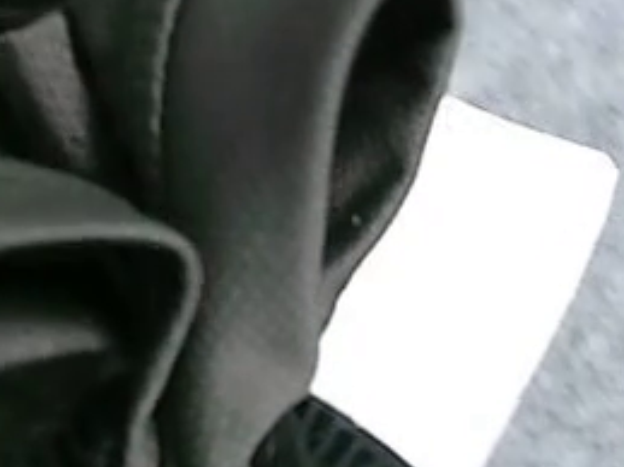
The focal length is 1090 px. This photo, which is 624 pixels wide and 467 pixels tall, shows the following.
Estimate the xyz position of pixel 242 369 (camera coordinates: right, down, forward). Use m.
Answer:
(-0.008, 0.015, 0.119)

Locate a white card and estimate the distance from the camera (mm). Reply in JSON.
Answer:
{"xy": [471, 304], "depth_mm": 219}

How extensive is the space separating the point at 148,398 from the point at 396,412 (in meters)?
0.103

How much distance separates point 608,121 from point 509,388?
61 millimetres

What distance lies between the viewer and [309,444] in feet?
0.374

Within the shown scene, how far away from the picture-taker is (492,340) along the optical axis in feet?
0.720

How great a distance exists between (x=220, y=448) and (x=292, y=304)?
0.057 ft

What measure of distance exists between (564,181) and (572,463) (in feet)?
0.186

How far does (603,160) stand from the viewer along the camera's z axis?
23.1cm

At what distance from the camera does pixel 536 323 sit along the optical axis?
0.727 ft

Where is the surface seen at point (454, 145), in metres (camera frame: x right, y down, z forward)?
(0.029, -0.018, 0.222)

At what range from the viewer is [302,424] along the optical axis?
117 millimetres

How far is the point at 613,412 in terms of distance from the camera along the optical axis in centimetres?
22.4

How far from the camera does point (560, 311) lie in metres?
0.223

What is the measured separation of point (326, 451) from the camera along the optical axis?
0.112 metres
